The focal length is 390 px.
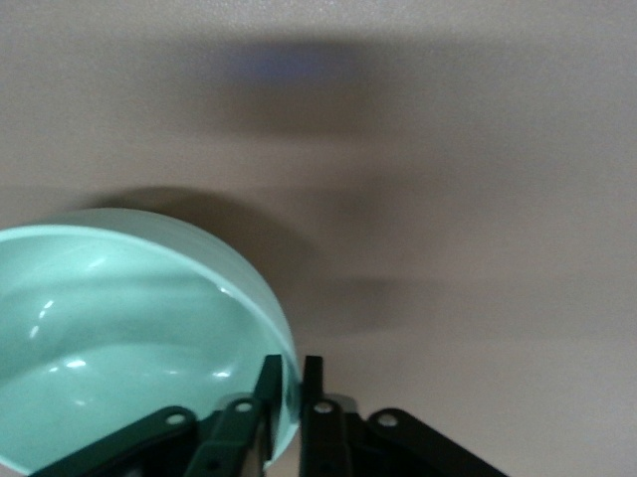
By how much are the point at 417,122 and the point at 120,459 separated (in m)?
0.141

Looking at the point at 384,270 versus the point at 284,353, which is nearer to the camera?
the point at 284,353

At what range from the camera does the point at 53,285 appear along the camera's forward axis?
16.0cm

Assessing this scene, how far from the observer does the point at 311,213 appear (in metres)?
0.162

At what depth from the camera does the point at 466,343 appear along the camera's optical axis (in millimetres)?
196

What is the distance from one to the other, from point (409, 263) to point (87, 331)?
14.8cm

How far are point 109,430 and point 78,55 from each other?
0.155 meters

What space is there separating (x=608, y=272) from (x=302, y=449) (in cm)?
16.5

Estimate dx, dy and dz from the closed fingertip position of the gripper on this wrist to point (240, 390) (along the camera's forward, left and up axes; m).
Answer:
(0.021, 0.028, -0.012)

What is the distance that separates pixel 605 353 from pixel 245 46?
22.6cm

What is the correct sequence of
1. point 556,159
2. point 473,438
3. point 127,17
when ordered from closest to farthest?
point 127,17 → point 556,159 → point 473,438

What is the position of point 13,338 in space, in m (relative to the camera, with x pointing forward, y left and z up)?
(0.155, 0.125, -0.040)

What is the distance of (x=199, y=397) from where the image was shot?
183 mm

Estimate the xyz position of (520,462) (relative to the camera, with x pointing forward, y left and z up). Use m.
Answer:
(0.242, -0.126, -0.141)

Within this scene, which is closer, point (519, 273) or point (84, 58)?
point (84, 58)

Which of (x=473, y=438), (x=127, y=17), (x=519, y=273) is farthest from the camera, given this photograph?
(x=473, y=438)

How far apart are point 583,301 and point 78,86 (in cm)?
23.6

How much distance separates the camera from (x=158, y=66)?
5.36 inches

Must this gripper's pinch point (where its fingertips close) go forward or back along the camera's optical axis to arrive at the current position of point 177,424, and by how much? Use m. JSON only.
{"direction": "back", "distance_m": 0.057}

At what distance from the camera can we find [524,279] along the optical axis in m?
0.178

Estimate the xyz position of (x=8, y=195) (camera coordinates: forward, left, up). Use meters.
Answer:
(0.158, 0.130, 0.019)

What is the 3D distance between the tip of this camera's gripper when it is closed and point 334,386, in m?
0.053

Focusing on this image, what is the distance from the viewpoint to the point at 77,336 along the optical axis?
0.559ft

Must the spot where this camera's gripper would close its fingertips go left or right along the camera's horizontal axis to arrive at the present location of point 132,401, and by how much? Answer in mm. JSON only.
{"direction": "left", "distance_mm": 76}

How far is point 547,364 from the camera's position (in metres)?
0.203

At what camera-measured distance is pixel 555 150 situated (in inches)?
5.93

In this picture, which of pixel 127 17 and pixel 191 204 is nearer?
pixel 127 17
